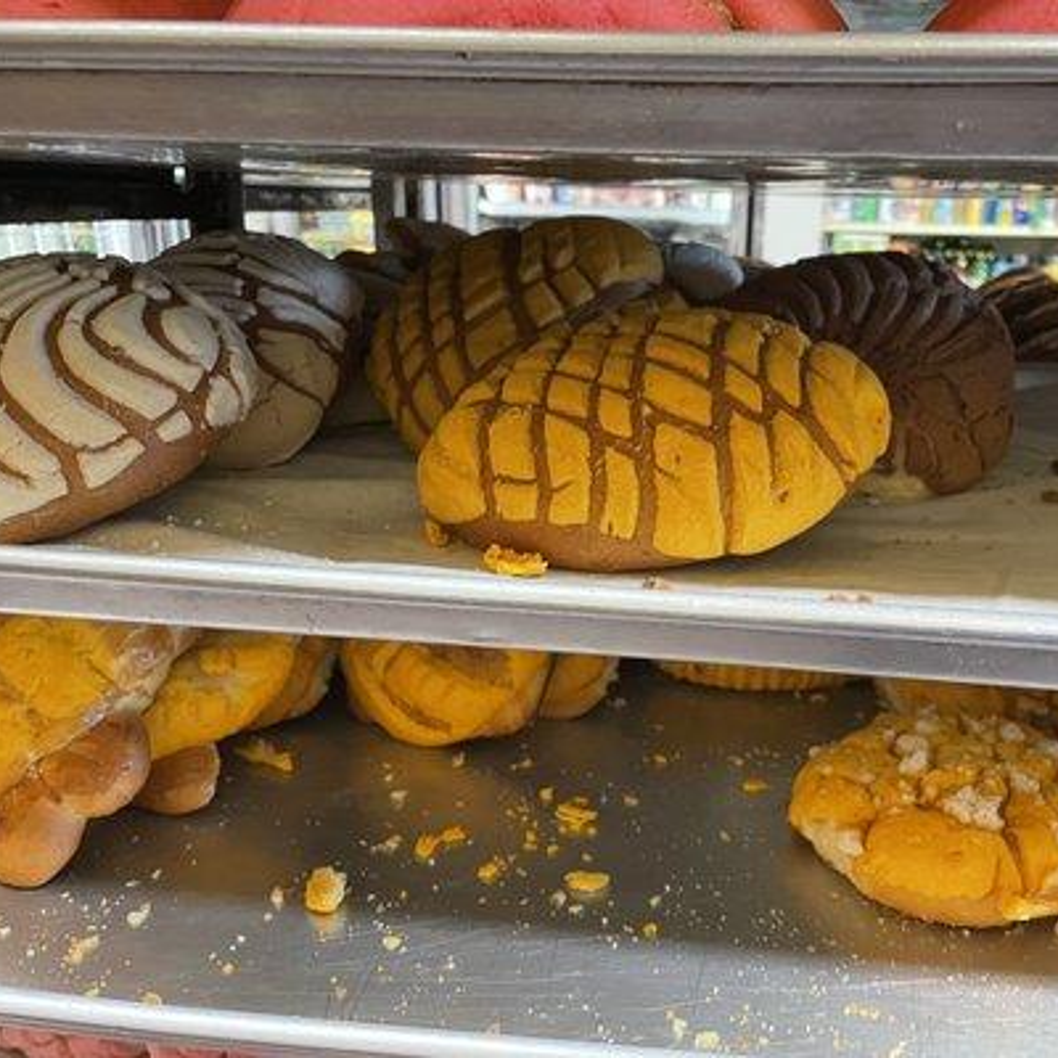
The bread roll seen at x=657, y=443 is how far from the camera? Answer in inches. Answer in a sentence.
Looking through the camera, the bread roll seen at x=657, y=443 is about 17.3in away.
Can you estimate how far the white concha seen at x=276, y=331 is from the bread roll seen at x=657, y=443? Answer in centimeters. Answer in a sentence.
Measured in 3D, the distance from the bread roll seen at x=657, y=443 to the white concha seen at x=276, y=331 is 17.4cm.
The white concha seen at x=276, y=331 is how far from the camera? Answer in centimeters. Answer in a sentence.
Measured from the camera, the white concha seen at x=276, y=331 is 55.2cm away.
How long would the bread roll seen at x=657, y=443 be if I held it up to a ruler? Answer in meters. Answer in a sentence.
The object referred to as the bread roll seen at x=657, y=443 is roughly 0.126m long.
